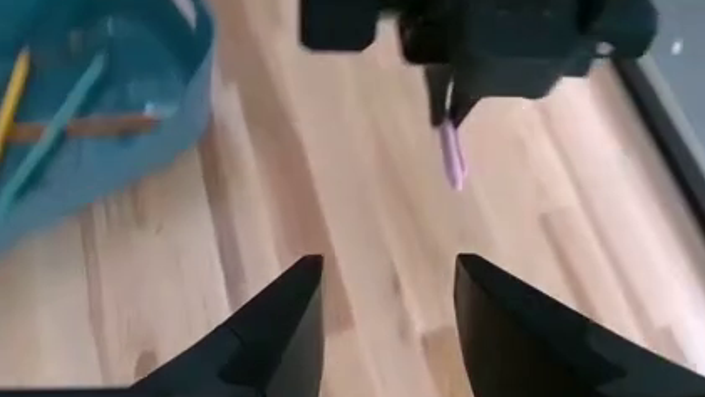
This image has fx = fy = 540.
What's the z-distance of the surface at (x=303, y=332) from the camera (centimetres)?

7.7 cm or so.

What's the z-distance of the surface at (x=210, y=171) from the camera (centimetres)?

45.2 cm or so.

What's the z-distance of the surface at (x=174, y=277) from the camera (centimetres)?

41.6 cm or so.

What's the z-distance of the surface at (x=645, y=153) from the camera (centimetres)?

52.4 cm or so.

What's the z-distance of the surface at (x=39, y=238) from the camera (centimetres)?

41.3 cm or so.

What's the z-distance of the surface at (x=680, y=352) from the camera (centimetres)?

45.4 cm or so.

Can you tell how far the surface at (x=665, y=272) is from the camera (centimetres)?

Estimated at 48.3 cm.

